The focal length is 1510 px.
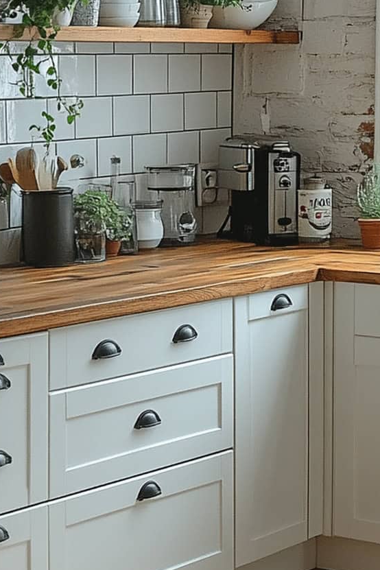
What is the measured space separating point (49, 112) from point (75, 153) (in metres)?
0.16

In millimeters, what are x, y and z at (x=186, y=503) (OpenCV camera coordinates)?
(-10, 565, 3953)

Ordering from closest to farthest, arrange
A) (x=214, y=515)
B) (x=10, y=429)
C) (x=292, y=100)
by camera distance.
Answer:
1. (x=10, y=429)
2. (x=214, y=515)
3. (x=292, y=100)

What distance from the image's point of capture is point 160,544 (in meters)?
3.88

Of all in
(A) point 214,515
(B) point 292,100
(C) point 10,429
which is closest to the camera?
(C) point 10,429

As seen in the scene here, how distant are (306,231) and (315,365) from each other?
0.62 m

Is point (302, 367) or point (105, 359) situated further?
point (302, 367)

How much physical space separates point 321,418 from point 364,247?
2.07 ft

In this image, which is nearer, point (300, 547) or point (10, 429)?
point (10, 429)

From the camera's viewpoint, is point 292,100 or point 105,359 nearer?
point 105,359

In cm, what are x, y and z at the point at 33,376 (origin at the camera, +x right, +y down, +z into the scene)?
(-36, 21, 347)

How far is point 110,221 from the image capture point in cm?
433

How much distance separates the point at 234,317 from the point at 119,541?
2.24ft

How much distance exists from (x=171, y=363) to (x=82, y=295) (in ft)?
1.16

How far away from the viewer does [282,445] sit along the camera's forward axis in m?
4.28

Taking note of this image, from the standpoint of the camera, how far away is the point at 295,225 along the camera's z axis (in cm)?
486

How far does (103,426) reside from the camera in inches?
145

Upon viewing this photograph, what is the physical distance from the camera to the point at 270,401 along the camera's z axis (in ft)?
13.9

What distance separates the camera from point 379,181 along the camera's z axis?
190 inches

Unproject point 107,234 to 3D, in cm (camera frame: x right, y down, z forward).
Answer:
(-24, -15, 434)

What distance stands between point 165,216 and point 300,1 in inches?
35.3

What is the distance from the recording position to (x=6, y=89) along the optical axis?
167 inches

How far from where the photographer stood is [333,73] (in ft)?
16.3
